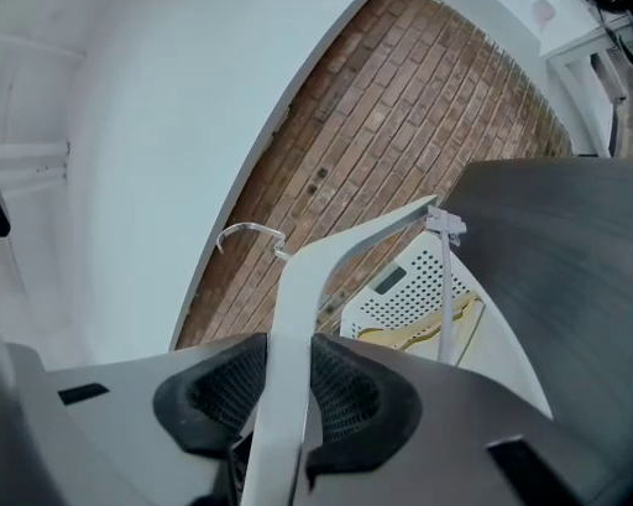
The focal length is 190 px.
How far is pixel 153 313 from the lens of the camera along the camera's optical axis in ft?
2.596

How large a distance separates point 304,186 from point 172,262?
65.5 centimetres

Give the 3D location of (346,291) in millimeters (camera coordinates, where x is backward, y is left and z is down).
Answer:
(-806, -132, 165)

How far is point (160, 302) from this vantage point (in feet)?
2.483

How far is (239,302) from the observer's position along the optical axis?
0.875 m

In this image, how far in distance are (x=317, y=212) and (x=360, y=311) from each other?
1.363 ft

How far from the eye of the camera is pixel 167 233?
2.053 ft

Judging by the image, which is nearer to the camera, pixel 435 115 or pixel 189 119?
pixel 189 119

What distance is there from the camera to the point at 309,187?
67.8cm

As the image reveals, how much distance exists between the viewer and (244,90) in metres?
0.448

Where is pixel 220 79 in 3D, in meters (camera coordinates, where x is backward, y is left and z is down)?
(-0.430, 0.306, -0.588)

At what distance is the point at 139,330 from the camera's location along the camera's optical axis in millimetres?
873

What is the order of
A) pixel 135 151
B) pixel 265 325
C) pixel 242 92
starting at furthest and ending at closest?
pixel 265 325
pixel 135 151
pixel 242 92

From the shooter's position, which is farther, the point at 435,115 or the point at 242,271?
the point at 242,271

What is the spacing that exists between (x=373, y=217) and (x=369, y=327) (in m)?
0.419

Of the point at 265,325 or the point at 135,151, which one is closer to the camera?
the point at 135,151

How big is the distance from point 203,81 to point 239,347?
81.5 cm

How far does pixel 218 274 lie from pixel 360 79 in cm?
103.3

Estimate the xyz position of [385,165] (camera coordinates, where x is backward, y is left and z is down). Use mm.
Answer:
(-633, -257, -316)

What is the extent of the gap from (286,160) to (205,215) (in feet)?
1.202

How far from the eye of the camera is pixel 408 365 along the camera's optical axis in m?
0.070

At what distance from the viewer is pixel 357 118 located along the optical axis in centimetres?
58.3

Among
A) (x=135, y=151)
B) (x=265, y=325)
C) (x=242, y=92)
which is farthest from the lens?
(x=265, y=325)
